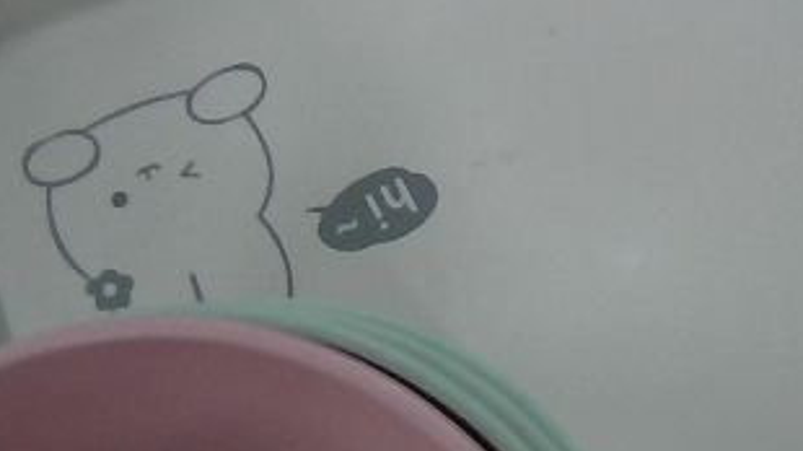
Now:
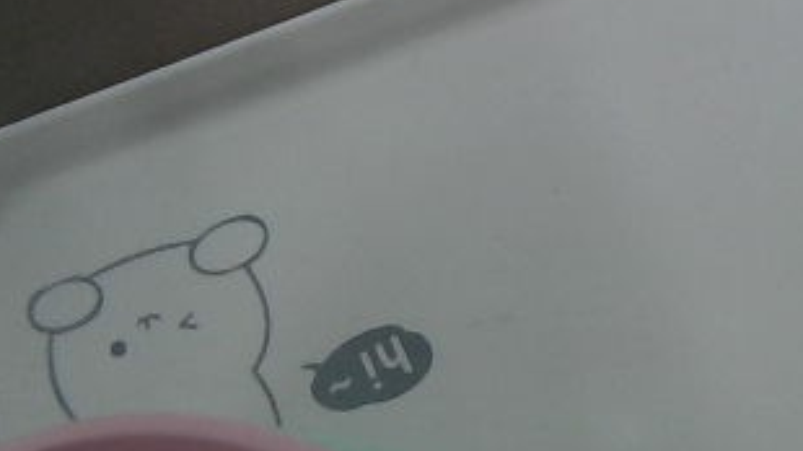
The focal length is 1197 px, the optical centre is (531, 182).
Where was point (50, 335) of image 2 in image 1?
[48, 189]
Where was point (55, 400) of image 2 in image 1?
[58, 252]
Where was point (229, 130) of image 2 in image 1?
out of view
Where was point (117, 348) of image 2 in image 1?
[118, 199]
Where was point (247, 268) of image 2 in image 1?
[246, 116]
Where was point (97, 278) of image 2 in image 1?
[93, 131]
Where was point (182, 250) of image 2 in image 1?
[179, 100]
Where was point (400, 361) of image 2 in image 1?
[405, 201]
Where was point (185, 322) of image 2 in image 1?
[186, 171]
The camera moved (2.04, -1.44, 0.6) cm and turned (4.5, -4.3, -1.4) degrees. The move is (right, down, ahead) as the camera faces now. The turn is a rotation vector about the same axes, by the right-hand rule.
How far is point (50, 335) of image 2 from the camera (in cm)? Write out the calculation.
Same point in image 1: (48, 189)
Lens distortion: small
Corrected for the turn = (48, 189) rotated by (-4.5, 4.3, 1.4) degrees = (147, 271)
Parallax in x = 147 - 50 = 97 px
Pixels from centre = 147 - 531 = -384 px
Depth = (focal length * move right - pixels from centre * move ahead) / parallax = (1197 * 2.04 - (-384) * 0.6) / 97 = (2441.88 - (-230.4)) / 97 = 2672.28 / 97 = 27.5 cm
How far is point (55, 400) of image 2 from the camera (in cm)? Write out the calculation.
Same point in image 1: (58, 252)
Lens distortion: small
Corrected for the turn = (58, 252) rotated by (-4.5, 4.3, 1.4) degrees = (153, 334)
Parallax in x = 153 - 55 = 98 px
Pixels from centre = 153 - 531 = -378 px
Depth = (focal length * move right - pixels from centre * move ahead) / parallax = (1197 * 2.04 - (-378) * 0.6) / 98 = (2441.88 - (-226.8)) / 98 = 2668.68 / 98 = 27.2 cm
